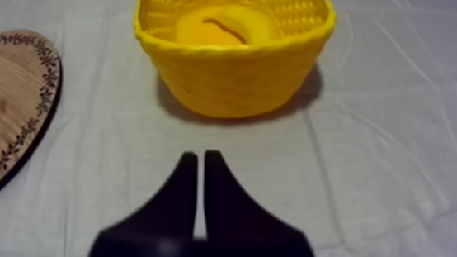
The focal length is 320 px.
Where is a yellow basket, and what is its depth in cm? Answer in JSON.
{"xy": [235, 81], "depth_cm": 26.3}
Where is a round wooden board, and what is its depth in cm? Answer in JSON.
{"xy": [0, 108], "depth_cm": 34.2}
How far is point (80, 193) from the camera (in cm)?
27.5
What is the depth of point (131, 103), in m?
0.34
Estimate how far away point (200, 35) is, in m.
0.41
